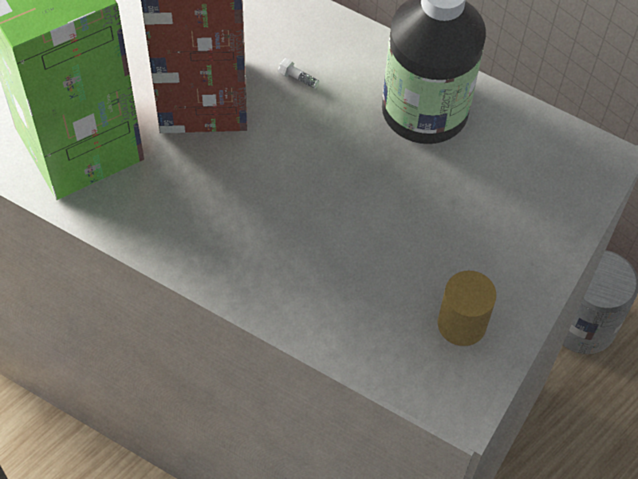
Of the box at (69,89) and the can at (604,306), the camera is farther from the can.
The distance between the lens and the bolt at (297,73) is 1015 mm.
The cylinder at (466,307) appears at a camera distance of 876 mm.
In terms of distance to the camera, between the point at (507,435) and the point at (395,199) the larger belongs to the point at (507,435).
